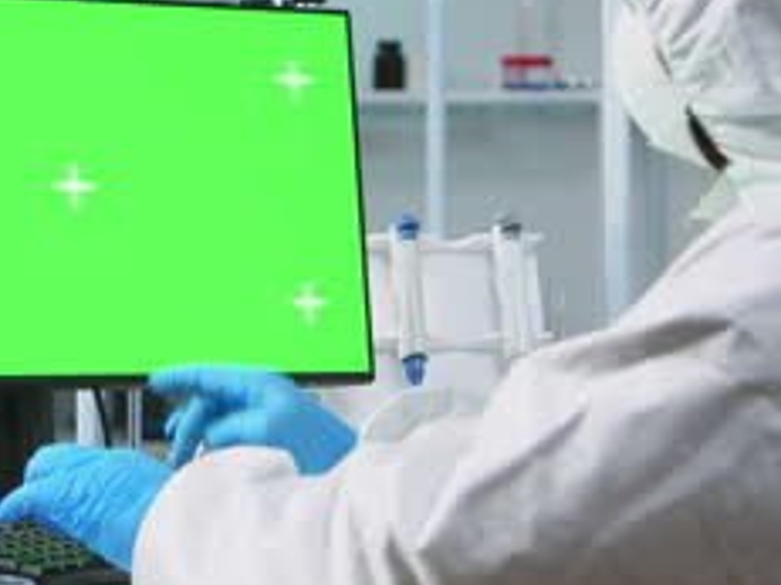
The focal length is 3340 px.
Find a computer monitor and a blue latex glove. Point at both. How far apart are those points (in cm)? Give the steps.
Computer monitor: pixel (55, 184), depth ≈ 290.1 cm
Blue latex glove: pixel (251, 417), depth ≈ 265.6 cm
Difference in the image plane ≈ 24.7 cm
Depth difference = 290.1 - 265.6 = 24.5 cm
Distance = √(difference in the image plane² + depth difference²) = √(24.7² + 24.5²) = 34.8 cm
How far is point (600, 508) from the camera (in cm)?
218.2
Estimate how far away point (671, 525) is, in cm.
217.4
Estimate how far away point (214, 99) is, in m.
2.993
